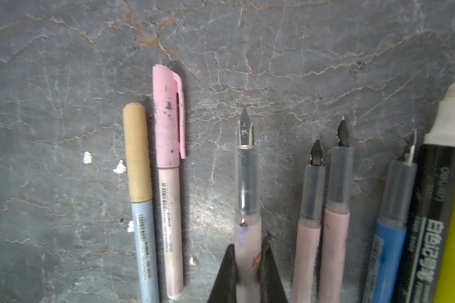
To grasp the tan cap at (134, 113), the gripper must open about 0.013 metres.
Taking its longest dimension, the tan cap at (134, 113) measures about 0.058 metres.
The pale pink plastic pen at (309, 222) appears at a camera distance of 0.095 metres.
